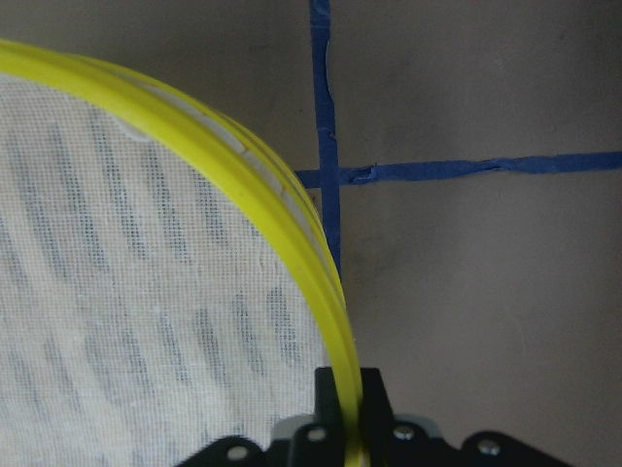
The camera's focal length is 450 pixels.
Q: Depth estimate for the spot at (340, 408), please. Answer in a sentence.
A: It's roughly 13.1 cm from the lens.
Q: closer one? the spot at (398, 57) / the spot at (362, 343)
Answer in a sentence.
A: The spot at (398, 57) is closer to the camera.
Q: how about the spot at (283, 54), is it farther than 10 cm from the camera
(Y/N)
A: Y
